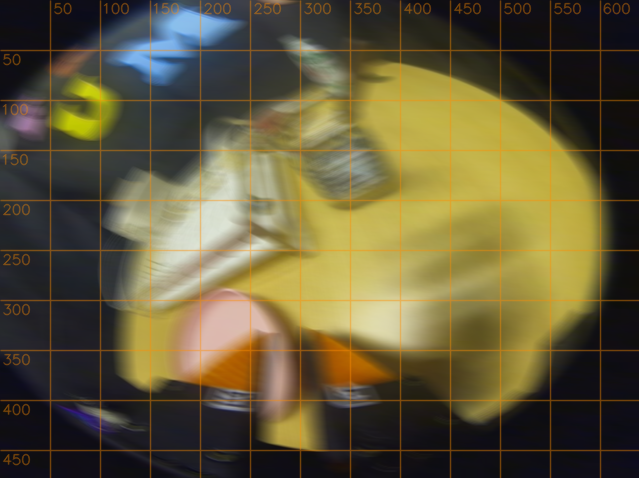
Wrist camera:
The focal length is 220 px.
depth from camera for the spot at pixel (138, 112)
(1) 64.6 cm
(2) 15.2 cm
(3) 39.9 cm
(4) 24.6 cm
(3)
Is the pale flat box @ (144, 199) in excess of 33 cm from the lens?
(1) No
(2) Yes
(2)
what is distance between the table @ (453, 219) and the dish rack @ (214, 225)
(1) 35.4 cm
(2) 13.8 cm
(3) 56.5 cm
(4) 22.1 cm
(1)
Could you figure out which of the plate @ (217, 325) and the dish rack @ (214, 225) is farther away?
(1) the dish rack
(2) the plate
(1)
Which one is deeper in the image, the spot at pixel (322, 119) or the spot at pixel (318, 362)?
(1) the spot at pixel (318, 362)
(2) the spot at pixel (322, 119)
(2)
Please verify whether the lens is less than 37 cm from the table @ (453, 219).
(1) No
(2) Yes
(2)
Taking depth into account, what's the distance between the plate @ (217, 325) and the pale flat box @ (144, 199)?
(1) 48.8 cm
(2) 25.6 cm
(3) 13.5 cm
(1)
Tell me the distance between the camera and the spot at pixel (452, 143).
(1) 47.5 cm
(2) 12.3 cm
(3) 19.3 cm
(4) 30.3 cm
(3)
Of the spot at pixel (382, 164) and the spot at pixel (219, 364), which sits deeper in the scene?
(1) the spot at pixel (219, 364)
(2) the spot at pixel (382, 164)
(2)
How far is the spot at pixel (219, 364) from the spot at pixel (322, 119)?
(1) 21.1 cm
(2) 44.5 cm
(2)
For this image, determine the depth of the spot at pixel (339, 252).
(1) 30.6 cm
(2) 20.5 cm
(2)
